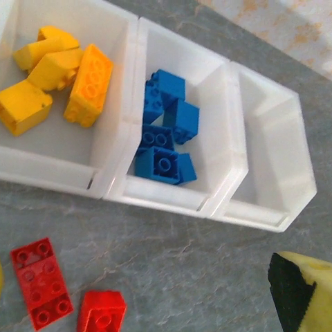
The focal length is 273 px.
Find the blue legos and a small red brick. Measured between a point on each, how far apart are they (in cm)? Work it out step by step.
Blue legos: pixel (165, 132), depth ≈ 31.5 cm
Small red brick: pixel (100, 312), depth ≈ 21.9 cm
Gap across the image ≈ 17.0 cm
Depth gap = 31.5 - 21.9 = 9.6 cm
Distance = √(gap across the image² + depth gap²) = √(17.0² + 9.6²) = 19.5 cm
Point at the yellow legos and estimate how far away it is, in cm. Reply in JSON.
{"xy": [54, 77], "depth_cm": 24.7}
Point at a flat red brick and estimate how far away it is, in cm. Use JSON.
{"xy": [42, 280], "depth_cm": 21.5}
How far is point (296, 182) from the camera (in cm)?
32.8
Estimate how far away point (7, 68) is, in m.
0.268
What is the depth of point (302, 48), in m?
0.573
